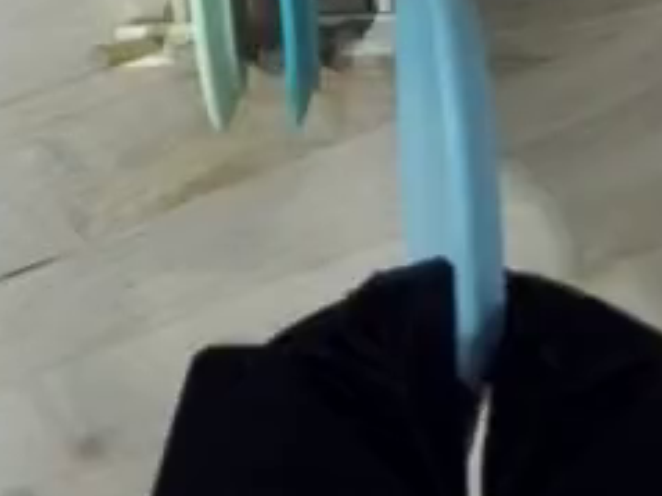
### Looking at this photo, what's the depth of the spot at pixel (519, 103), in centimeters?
About 39.8 cm

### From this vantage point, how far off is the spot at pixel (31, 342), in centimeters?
About 45.3 cm

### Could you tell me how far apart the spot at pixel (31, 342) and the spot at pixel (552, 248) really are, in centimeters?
About 22.5 cm

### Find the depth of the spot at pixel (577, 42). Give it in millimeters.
About 388 mm

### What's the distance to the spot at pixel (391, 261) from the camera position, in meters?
About 0.423 m

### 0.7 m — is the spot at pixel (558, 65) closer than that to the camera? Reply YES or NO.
YES

